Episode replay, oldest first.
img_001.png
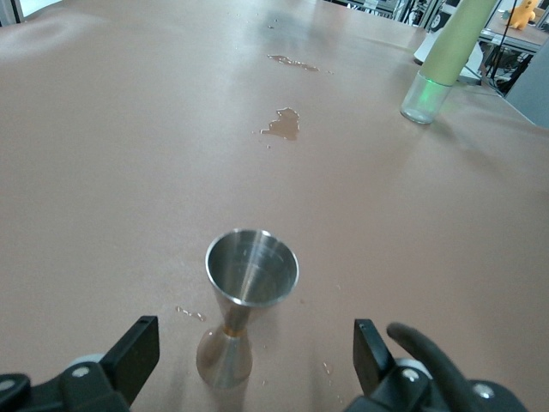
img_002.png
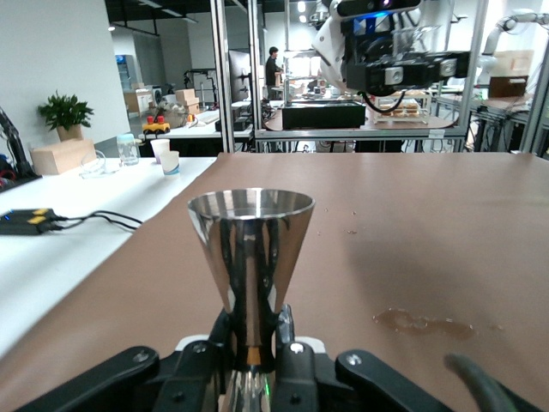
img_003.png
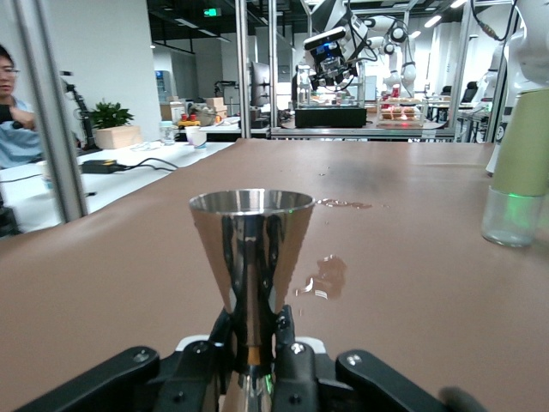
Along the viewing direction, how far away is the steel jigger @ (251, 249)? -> 0.109 m
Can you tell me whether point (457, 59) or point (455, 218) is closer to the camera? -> point (455, 218)
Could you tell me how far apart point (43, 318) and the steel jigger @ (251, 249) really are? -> 0.380 m
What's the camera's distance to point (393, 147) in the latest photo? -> 1.448 m
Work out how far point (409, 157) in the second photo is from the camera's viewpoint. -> 1.256 m
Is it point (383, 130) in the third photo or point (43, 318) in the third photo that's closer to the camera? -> point (43, 318) in the third photo
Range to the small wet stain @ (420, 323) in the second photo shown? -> 0.438 m
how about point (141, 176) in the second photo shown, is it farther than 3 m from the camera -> no
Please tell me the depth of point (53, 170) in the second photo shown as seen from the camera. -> 1.230 m
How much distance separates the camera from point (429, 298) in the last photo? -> 0.394 m
